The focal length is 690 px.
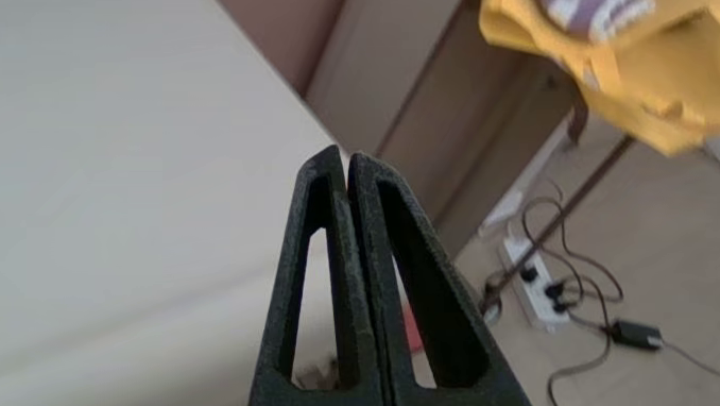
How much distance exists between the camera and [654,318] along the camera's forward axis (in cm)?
173.1

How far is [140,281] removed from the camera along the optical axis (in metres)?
0.356

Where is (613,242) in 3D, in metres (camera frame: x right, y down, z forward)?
(0.659, 0.104, 1.852)

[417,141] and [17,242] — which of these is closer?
[17,242]

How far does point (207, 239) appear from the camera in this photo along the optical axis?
1.281 ft

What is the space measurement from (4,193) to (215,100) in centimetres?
15.9

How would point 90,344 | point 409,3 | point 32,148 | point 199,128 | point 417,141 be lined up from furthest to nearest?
point 417,141 → point 409,3 → point 199,128 → point 32,148 → point 90,344

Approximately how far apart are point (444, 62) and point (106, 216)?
0.744 metres

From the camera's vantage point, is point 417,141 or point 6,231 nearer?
point 6,231

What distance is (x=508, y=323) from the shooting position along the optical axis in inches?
59.62

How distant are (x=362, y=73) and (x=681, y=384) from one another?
108.6 centimetres

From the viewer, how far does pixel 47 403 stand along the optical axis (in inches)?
11.57

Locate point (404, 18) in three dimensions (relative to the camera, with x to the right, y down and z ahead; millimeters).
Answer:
(62, -271, 1014)

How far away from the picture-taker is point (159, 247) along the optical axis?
1.230ft

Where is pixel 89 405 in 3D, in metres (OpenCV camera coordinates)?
(-0.125, 0.094, 0.305)

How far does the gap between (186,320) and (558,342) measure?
1.333 m

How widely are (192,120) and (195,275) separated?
12.2 cm

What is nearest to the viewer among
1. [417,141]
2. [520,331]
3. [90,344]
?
[90,344]

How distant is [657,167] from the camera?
2.078 meters

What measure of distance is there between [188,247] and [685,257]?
72.29 inches

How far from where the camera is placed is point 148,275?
1.185 feet

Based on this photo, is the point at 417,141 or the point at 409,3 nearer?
the point at 409,3

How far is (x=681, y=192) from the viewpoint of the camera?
2089 millimetres
